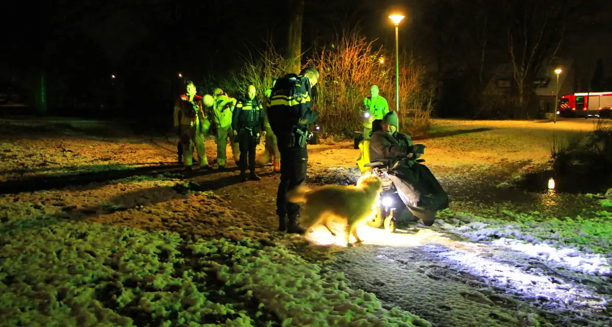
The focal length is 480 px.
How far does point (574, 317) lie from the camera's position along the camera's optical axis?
3857 mm

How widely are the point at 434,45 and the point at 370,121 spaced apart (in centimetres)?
4262

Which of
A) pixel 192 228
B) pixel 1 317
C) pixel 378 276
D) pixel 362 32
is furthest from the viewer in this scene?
pixel 362 32

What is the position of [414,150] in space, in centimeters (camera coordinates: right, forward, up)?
(145, 640, 18)

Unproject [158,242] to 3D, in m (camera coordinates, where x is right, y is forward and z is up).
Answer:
(-1.72, 5.60, -0.92)

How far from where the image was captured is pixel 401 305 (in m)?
4.06

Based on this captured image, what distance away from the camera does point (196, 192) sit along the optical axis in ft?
29.0

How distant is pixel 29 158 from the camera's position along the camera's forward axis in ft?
42.1

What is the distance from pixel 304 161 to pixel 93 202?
3731 mm

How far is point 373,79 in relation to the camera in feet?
65.6

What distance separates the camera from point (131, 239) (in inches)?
223

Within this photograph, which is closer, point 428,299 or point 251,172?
point 428,299

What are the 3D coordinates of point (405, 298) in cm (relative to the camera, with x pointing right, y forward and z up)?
(87, 420, -118)

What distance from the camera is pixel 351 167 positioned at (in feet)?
40.7

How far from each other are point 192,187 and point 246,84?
12.0m

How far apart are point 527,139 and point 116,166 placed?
1481 cm

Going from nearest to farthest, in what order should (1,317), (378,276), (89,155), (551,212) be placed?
1. (1,317)
2. (378,276)
3. (551,212)
4. (89,155)

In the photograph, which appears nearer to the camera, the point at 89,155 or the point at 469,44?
the point at 89,155

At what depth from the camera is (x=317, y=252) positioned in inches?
215

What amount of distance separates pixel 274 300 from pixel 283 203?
2.32 meters

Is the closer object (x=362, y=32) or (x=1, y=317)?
(x=1, y=317)

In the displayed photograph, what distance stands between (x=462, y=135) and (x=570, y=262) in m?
16.9

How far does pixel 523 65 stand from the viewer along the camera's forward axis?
4103 cm
